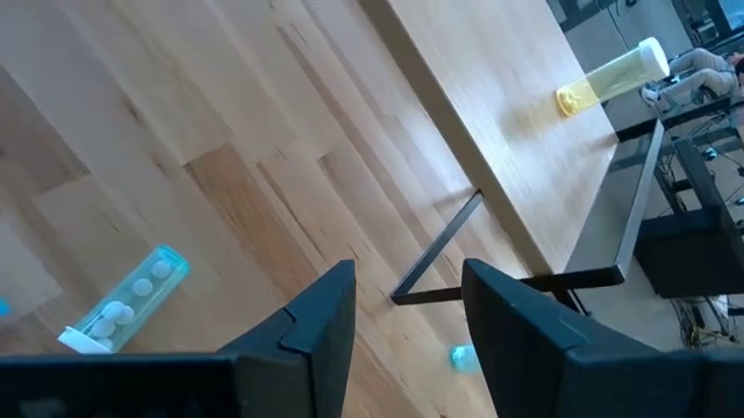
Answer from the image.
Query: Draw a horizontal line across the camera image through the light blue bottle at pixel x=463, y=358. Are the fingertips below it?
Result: no
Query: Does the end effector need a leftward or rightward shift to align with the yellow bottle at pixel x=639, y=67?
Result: right
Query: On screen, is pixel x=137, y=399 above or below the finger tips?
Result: below
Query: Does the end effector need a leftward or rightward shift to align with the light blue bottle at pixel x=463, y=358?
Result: right
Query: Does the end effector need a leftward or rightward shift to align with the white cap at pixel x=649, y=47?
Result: right
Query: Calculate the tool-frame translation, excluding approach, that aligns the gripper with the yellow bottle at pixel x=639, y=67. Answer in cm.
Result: right 15.5 centimeters / up 5.7 centimeters
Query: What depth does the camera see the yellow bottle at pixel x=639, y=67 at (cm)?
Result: 23.8 centimeters
